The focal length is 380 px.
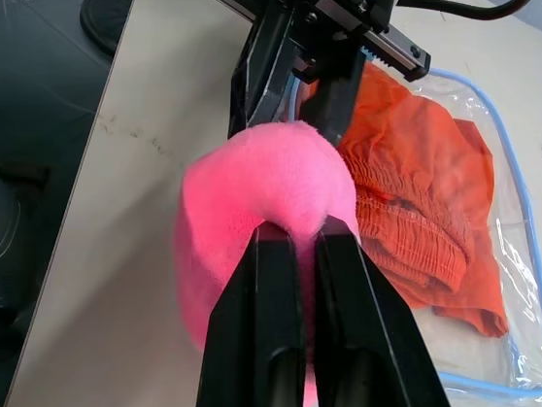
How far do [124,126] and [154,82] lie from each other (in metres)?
0.04

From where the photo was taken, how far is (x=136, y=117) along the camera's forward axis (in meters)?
0.23

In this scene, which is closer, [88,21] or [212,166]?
[212,166]

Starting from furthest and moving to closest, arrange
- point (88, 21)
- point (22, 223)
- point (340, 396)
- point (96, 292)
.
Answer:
point (88, 21)
point (22, 223)
point (96, 292)
point (340, 396)

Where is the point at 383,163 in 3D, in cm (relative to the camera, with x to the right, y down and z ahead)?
(6.9, -2.5, 23.4)

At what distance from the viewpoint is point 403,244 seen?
22.1 centimetres

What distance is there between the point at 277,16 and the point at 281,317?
0.12 metres

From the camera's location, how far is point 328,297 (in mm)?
66

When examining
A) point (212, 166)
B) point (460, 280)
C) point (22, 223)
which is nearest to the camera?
point (212, 166)

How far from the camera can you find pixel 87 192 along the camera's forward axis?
19.3 cm

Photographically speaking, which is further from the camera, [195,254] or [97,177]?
[97,177]

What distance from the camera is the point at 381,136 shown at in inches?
9.59

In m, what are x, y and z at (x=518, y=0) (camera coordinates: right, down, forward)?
(0.095, -0.078, 0.141)

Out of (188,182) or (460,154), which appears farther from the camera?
(460,154)

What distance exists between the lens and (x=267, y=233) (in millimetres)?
80

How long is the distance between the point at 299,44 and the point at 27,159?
2.849 ft

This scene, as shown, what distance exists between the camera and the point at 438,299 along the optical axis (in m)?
0.23

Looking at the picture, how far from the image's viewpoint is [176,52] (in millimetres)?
268

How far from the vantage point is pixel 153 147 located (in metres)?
0.22

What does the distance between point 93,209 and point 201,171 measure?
0.348ft

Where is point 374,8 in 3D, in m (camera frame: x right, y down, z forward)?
(0.041, -0.077, 0.148)

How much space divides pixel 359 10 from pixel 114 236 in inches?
5.92

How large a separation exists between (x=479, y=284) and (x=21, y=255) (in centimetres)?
43.3
